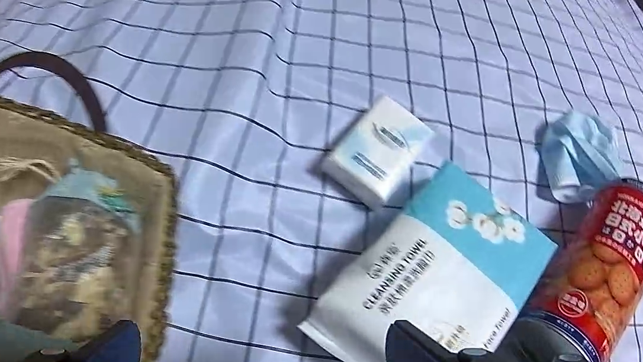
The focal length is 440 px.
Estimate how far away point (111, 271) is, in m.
0.180
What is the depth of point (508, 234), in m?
0.252
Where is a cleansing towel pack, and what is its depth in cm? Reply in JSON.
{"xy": [434, 276], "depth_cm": 23.8}
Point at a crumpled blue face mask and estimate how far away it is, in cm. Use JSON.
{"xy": [579, 155], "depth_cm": 29.6}
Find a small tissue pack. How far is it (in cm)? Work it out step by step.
Location: (376, 155)
Edge pixels: (348, 128), (409, 174)
Size in the image = √((409 − 348)² + (174 − 128)²) = 76 px
True size ≈ 5.4 cm
Distance = focal length × true size ÷ size in the image = 440 × 5.4 ÷ 76 = 31.3 cm
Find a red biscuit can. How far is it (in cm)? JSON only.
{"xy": [609, 271], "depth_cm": 21.8}
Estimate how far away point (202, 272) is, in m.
0.294
